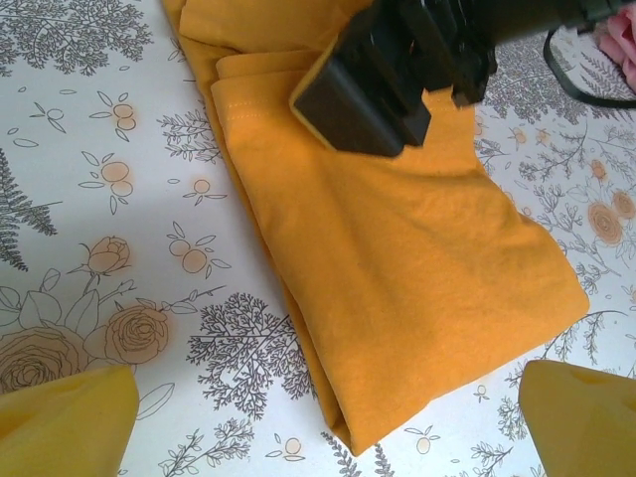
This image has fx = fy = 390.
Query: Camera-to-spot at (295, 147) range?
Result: Depth: 21.3cm.
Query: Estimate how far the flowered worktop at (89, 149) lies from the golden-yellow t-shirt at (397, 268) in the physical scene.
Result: My estimate is 16.8cm.
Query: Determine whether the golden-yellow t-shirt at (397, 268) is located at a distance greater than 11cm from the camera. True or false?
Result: true
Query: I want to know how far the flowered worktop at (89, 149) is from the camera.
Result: The depth is 19.5cm.
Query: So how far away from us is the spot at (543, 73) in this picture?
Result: Maybe 37.3cm.
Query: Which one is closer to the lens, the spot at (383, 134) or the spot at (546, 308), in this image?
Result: The spot at (383, 134) is nearer.
